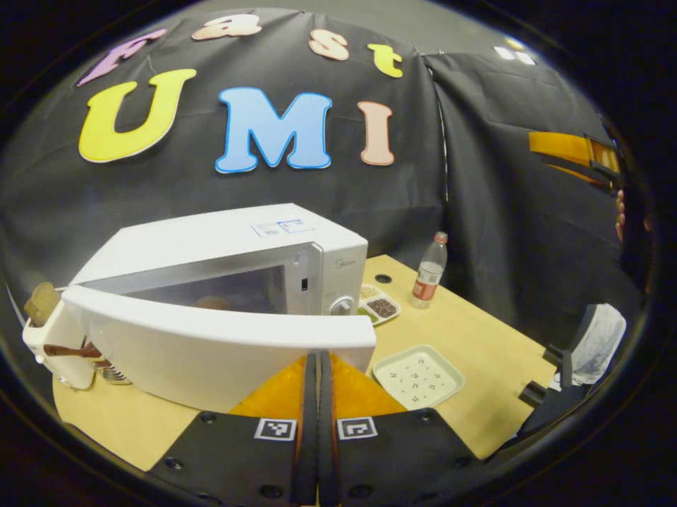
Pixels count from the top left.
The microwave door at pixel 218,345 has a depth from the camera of twelve centimetres.
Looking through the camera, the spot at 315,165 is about sixty-five centimetres away.
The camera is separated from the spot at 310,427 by six centimetres.
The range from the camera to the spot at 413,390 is thirty-four centimetres.
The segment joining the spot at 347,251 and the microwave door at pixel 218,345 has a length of twenty-two centimetres.
